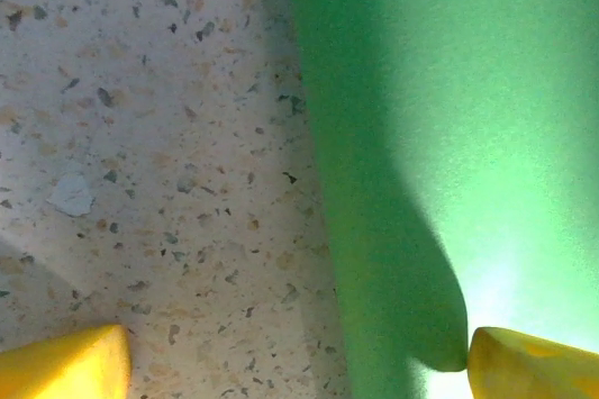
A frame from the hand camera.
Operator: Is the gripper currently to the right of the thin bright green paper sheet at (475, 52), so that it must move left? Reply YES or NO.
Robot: NO.
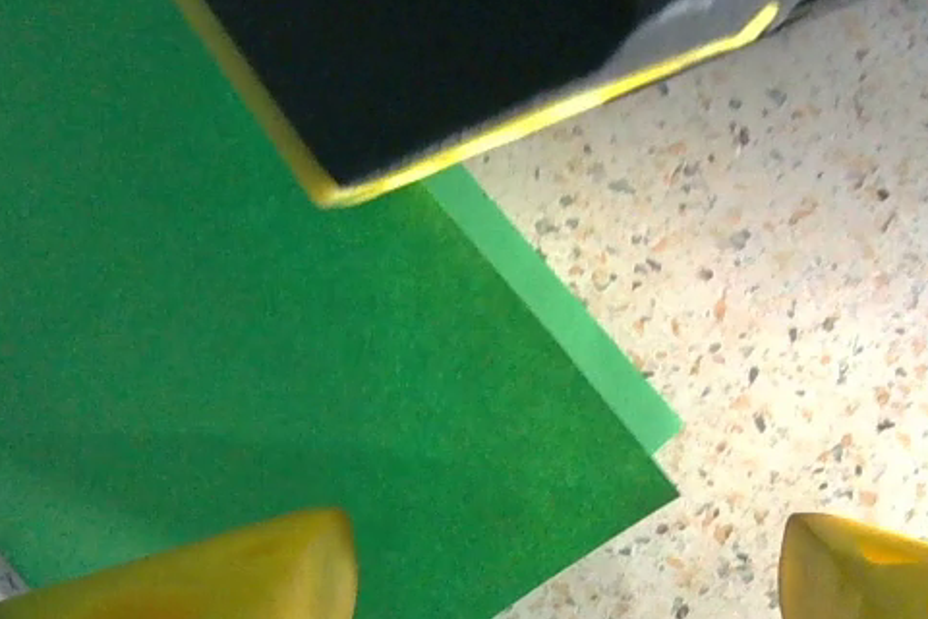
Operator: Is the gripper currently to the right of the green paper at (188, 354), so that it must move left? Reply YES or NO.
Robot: YES.
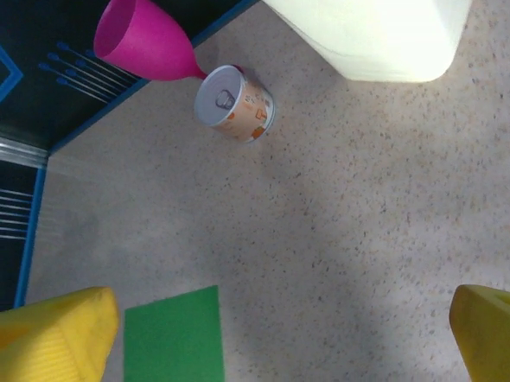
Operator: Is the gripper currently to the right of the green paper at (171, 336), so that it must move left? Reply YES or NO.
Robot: YES.
